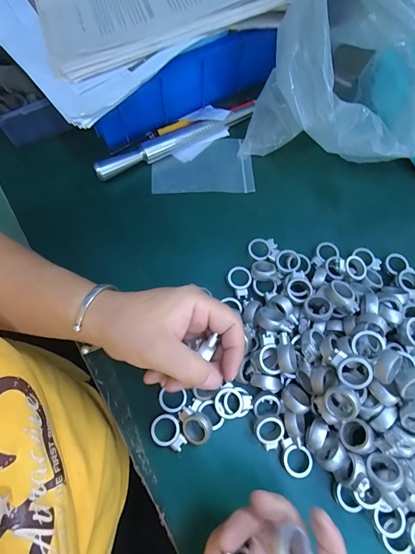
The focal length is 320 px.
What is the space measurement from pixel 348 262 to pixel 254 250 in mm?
96

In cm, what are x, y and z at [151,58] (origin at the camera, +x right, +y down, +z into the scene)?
(-5.5, -21.5, 31.4)

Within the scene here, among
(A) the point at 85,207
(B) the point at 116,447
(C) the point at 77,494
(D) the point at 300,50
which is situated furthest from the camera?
(A) the point at 85,207

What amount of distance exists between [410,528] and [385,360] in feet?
0.474

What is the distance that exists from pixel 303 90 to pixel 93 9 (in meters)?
0.239

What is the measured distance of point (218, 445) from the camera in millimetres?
296

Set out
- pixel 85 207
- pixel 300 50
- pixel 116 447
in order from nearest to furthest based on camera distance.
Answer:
pixel 300 50 → pixel 116 447 → pixel 85 207

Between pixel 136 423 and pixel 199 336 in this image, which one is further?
pixel 136 423

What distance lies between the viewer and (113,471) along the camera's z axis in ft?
0.992

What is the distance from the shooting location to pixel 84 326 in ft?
0.752

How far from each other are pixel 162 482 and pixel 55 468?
4.21 inches

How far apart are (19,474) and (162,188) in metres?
0.302

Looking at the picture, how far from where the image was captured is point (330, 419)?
0.272 m

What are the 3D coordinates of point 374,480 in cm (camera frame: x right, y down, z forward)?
(13.1, 16.0, 25.1)

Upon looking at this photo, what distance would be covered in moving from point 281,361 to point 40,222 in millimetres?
318

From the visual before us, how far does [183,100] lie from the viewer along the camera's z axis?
15.69 inches

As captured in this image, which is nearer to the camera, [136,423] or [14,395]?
[14,395]

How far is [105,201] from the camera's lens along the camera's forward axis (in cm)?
39.2

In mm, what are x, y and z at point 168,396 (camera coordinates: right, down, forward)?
(-36, 112, 298)

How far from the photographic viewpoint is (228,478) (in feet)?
0.951

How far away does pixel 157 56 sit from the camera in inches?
12.37

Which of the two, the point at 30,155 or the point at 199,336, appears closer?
the point at 199,336

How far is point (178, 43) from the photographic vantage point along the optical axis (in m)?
0.311
